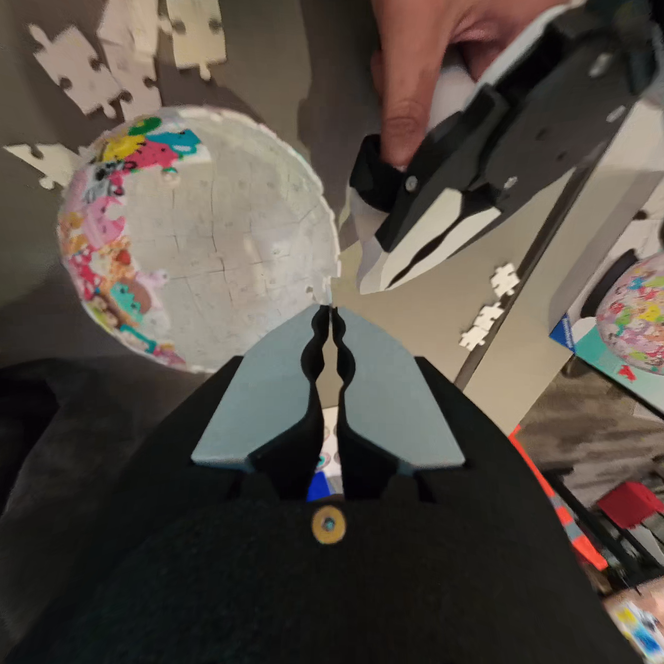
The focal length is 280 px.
Prompt: Would the surface at x=304, y=287 be more than 10 inches from the camera in this shot? True or false?
Response: false

Prompt: Camera distance of the surface at x=593, y=468?
Response: 101 inches

Prompt: whether the surface at x=610, y=401 is farther from the viewer than the surface at x=469, y=157
True or false?
Response: true

Prompt: Camera-to-surface at x=557, y=380 range?
Response: 64 inches

Prompt: How far does the surface at x=383, y=477 lie from the point of view of this shot?
Response: 3 inches

Prompt: Does the gap between the lens and the surface at x=485, y=131 exceed 2.2 inches? True or false?
Response: true

Prompt: I'm wondering how far the surface at x=383, y=477 is from the surface at x=304, y=287.
Response: 3 inches

